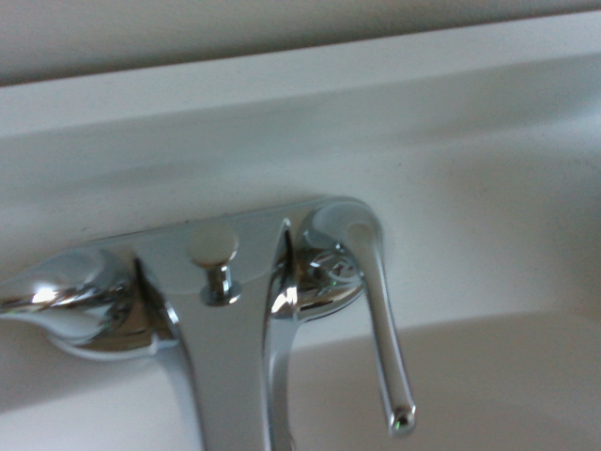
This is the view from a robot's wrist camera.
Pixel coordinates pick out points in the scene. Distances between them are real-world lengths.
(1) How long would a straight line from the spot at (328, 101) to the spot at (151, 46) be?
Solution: Approximately 8.5 cm
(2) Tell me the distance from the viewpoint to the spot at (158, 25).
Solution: Approximately 25.0 cm
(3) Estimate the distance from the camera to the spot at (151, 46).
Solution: Approximately 25.8 cm
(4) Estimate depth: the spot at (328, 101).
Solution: Approximately 24.3 cm
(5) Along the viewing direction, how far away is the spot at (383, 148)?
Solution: Approximately 27.8 cm
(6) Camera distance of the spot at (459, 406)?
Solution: Approximately 25.8 cm
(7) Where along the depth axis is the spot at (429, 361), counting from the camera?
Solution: Approximately 26.1 cm
